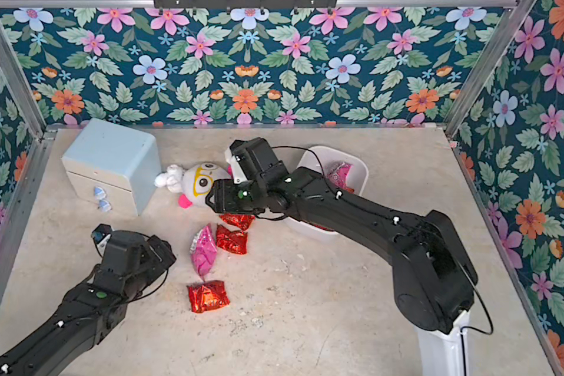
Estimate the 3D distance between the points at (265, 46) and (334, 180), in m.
0.369
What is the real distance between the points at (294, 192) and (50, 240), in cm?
62.7
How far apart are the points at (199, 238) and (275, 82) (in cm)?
47.4
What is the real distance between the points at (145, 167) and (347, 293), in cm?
51.6
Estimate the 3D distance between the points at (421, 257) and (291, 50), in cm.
69.7
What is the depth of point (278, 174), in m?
0.746
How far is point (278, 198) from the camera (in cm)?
69.0
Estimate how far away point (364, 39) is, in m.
1.056
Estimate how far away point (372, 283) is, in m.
0.933
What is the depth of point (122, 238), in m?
0.695
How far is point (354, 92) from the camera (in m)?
1.182
